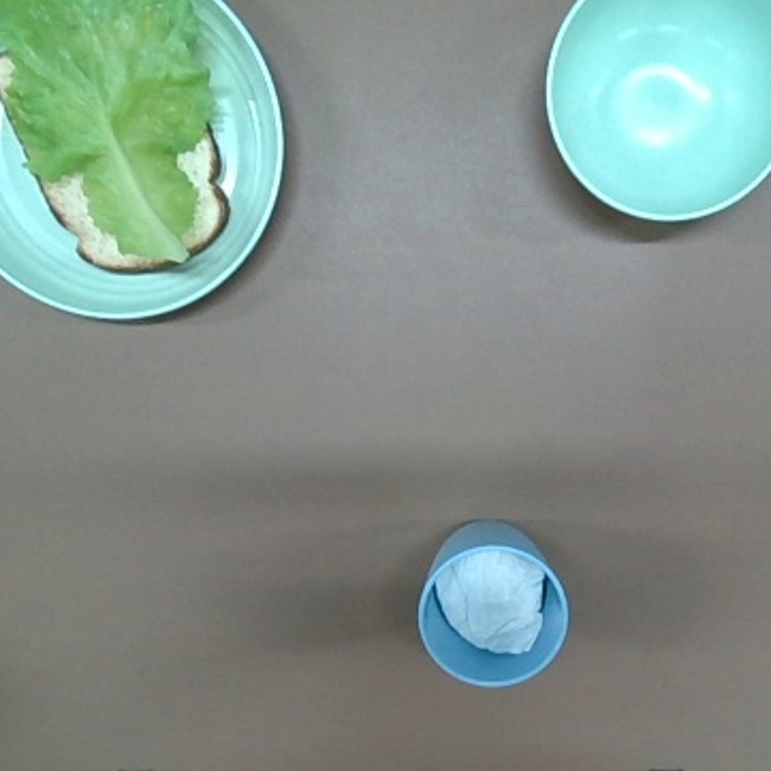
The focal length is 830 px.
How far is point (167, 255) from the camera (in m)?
0.442
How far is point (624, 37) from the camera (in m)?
0.462
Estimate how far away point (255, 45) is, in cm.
45.4
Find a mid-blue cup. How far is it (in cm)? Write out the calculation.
Position in the image: (485, 669)
Edge pixels: (419, 604), (567, 604)
Size in pixels = 567 − 419 = 148 px
Real size ≈ 8.4 cm
Depth = focal length × real size ÷ size in pixels = 830 × 8.4 ÷ 148 = 47.1 cm
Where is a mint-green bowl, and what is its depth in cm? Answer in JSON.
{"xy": [675, 56], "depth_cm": 46.7}
